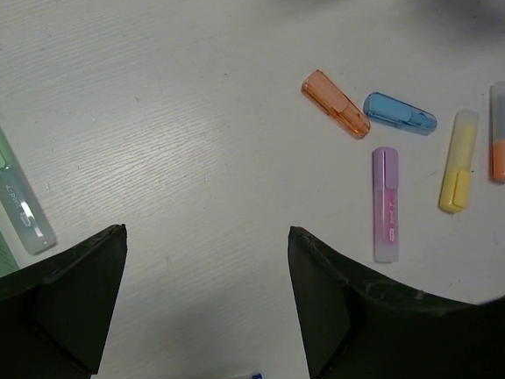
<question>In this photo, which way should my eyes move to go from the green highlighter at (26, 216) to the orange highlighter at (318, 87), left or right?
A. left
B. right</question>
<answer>B</answer>
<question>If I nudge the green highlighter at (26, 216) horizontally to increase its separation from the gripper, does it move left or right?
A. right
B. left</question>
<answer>B</answer>
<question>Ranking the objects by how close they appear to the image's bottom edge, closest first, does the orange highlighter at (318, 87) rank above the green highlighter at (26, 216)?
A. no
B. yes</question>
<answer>A</answer>
